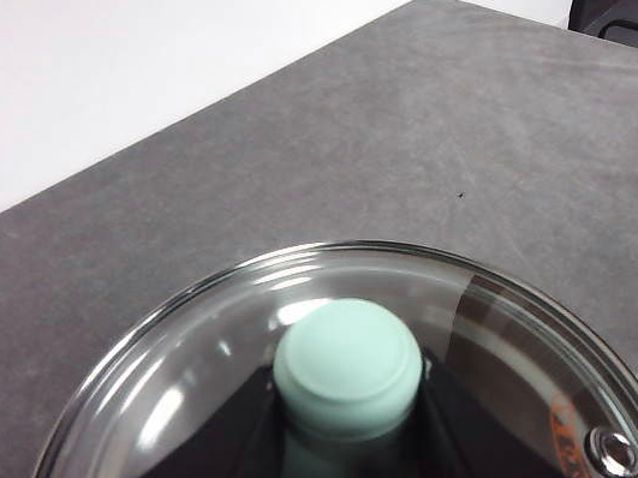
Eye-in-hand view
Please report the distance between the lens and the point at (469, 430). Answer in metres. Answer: 0.084 m
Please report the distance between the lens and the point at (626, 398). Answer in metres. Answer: 0.140 m
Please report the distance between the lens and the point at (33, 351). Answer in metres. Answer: 0.369 m
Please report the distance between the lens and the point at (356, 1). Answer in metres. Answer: 0.687 m
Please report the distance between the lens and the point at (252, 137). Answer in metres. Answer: 0.540 m
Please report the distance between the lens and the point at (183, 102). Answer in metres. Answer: 0.563 m
